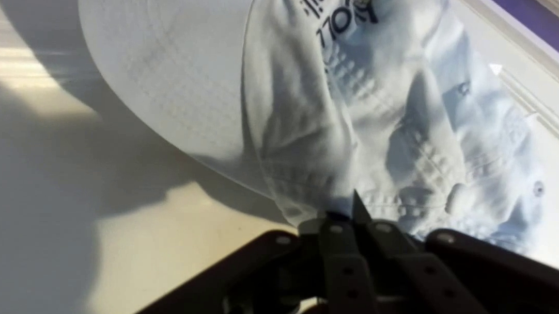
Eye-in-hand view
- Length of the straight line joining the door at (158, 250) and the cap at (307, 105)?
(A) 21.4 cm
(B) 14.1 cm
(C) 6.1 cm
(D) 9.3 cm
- D
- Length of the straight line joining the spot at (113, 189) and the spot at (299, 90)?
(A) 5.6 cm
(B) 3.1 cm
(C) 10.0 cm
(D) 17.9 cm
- C
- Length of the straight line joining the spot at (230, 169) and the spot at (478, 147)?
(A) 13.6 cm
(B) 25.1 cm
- A
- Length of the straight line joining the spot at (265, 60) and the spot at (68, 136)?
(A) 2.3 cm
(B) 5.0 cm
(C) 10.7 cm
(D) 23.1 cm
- C
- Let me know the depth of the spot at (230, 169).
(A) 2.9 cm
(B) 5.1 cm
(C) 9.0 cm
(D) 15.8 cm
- D
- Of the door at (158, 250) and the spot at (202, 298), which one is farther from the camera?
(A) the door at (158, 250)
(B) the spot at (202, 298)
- A
